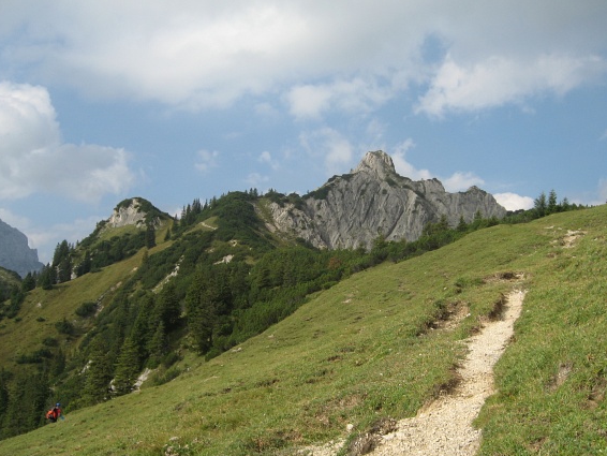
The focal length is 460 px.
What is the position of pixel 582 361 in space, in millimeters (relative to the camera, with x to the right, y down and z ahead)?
(8913, 4249, 14510)

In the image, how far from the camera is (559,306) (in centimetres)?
2453

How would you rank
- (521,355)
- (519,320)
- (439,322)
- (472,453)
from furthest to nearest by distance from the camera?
1. (439,322)
2. (519,320)
3. (521,355)
4. (472,453)

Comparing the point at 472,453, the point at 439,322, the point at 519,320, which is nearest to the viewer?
the point at 472,453

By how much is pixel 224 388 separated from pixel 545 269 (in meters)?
29.9

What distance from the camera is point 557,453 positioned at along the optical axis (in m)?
11.0

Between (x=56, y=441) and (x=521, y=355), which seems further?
(x=56, y=441)

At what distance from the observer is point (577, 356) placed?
14968 mm

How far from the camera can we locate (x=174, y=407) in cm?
3529

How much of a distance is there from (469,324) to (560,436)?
19.3 m

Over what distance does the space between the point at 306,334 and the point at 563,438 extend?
44.0m

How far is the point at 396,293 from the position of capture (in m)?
60.8

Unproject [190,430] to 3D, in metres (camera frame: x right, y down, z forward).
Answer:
(-5.60, 10.07, 23.24)

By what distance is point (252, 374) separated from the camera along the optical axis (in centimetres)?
3781

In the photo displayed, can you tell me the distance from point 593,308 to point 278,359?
94.0ft

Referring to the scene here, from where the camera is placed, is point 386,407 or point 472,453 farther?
point 386,407

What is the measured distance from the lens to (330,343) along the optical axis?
40434 millimetres

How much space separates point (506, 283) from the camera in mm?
41935

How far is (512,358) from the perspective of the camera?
61.9 feet

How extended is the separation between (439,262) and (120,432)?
51.2 metres

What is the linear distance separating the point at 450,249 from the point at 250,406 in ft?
185

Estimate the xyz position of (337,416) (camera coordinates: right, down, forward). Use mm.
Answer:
(1420, 7878, 19318)

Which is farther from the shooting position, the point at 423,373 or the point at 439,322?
the point at 439,322
